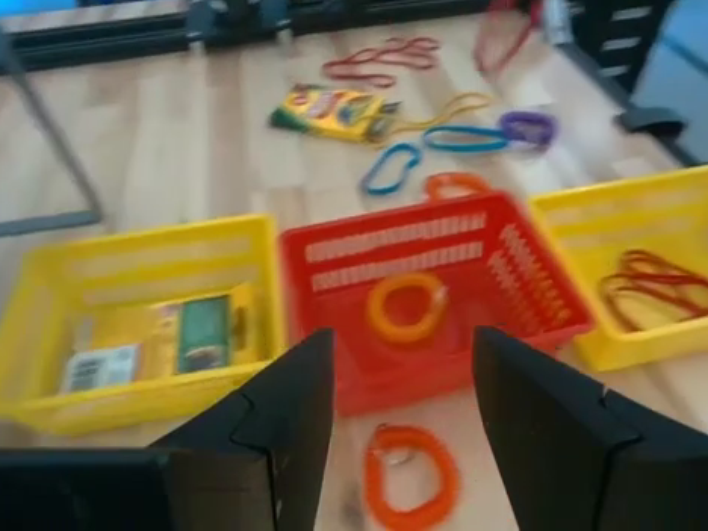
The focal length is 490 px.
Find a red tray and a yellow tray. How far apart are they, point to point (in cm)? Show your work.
Red tray: pixel (463, 238), depth: about 33.2 cm
Yellow tray: pixel (182, 260), depth: about 31.7 cm
Offset in the image plane: about 18.6 cm
Depth offset = 33.2 - 31.7 = 1.5 cm
Distance = sqrt(offset in the image plane^2 + depth offset^2) = sqrt(18.6^2 + 1.5^2) = 18.7 cm
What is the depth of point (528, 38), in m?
0.59
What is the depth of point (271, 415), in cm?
6.6
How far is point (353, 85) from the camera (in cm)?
53.0
